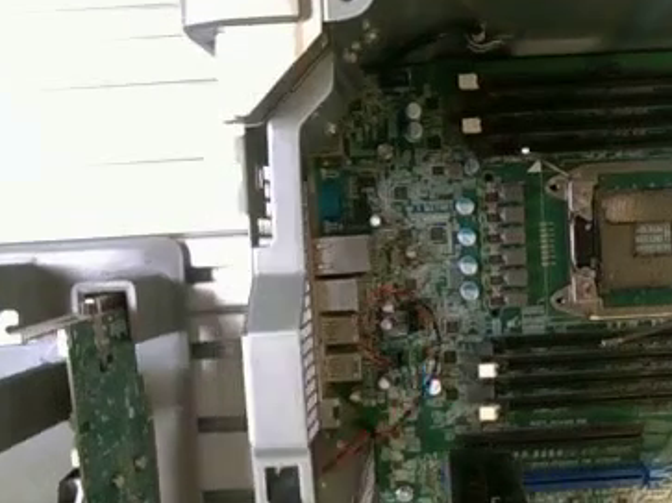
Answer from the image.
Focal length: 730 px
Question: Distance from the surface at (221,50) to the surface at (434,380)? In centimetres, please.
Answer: 19.5 cm

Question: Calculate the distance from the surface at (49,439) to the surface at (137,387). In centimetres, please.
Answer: 7.3 cm

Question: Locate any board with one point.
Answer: (667,254)

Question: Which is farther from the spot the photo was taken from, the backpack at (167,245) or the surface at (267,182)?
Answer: I don't see the backpack anywhere in the frame.

